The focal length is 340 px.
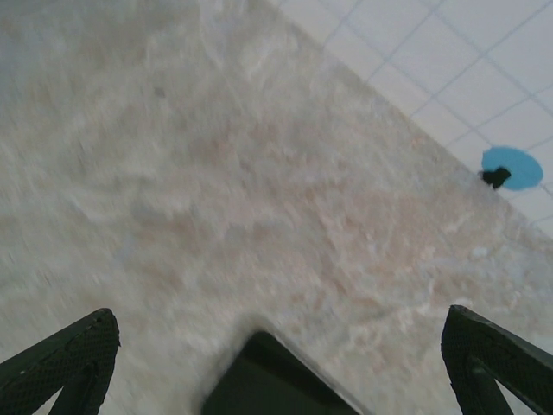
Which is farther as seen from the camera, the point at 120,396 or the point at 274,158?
the point at 274,158

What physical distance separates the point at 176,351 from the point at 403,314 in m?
0.21

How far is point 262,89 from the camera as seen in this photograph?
35.1 centimetres

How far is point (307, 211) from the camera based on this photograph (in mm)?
313

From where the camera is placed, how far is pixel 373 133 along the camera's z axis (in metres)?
0.41

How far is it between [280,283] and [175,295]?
82mm

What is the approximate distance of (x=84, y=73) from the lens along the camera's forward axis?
0.27 metres

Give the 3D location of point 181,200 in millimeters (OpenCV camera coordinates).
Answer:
(-73, -7, 262)

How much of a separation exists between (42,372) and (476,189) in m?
0.51

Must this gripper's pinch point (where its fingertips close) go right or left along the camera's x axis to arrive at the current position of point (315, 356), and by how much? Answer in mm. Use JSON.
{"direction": "right", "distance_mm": 30}

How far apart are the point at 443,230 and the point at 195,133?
11.65 inches

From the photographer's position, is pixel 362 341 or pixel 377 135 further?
pixel 377 135

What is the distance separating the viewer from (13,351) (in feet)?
0.60

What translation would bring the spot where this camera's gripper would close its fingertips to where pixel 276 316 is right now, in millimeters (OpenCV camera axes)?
(0, 49, 163)

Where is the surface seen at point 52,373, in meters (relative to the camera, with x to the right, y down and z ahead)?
(-0.046, 0.034, 0.069)

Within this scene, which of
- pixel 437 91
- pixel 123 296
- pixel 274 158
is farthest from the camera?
pixel 437 91

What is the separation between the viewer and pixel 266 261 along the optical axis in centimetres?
27.4

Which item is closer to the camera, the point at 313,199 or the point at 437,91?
the point at 313,199

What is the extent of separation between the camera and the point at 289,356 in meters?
0.24

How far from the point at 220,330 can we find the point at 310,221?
0.12 metres

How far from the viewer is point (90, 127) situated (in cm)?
25.3

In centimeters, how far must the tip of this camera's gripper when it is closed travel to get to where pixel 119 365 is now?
15.5

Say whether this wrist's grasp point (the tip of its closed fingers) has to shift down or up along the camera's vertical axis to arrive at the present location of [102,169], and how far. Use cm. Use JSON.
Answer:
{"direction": "up", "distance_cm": 6.1}

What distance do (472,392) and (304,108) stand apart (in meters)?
0.33

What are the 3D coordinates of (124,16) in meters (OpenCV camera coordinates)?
(-0.139, -0.177, 0.309)

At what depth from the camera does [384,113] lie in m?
0.43

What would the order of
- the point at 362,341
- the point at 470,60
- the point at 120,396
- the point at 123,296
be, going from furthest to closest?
1. the point at 470,60
2. the point at 362,341
3. the point at 123,296
4. the point at 120,396
